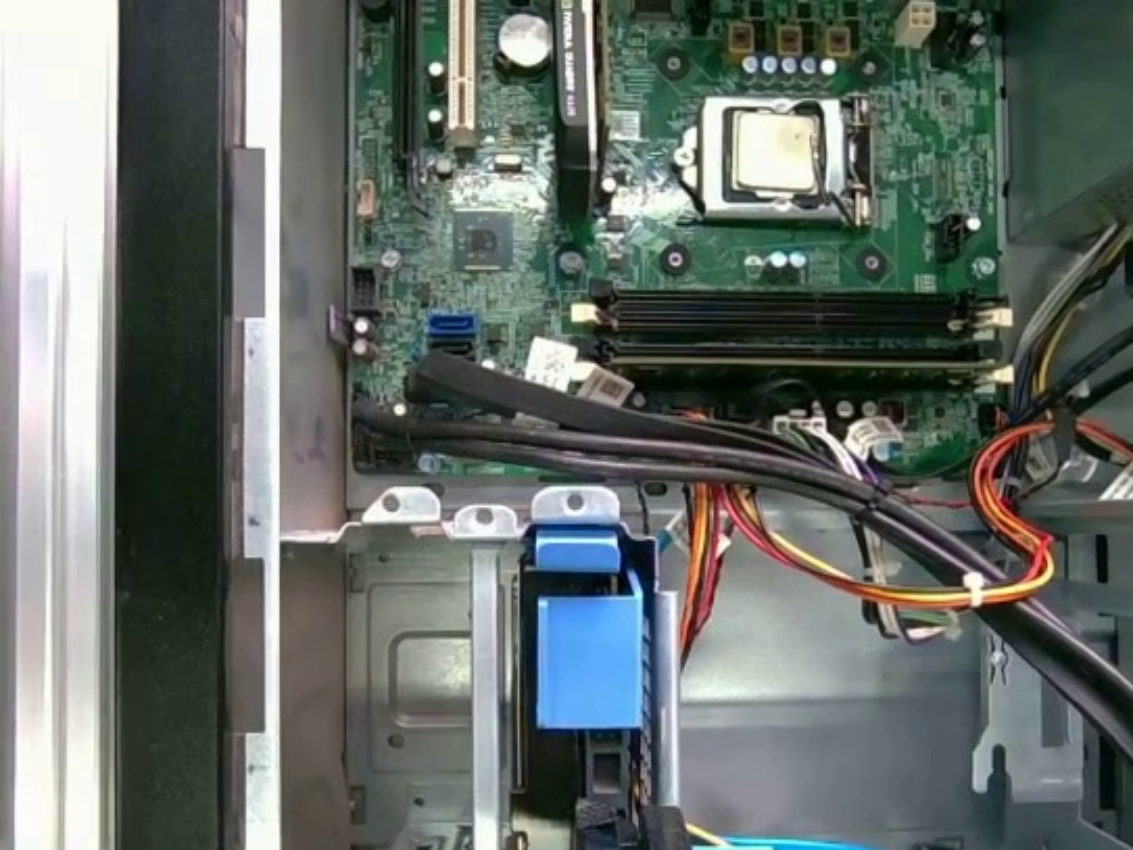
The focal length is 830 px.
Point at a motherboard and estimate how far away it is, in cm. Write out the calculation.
Location: (712, 207)
Edge pixels: (351, 237), (998, 237)
Apparent size = 998 - 351 = 647 px
Real size ~ 24.5 cm
Distance = focal length * real size / apparent size = 830 * 24.5 / 647 = 31.4 cm
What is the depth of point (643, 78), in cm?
30.9
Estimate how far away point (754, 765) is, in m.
0.32
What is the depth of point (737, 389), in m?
0.29
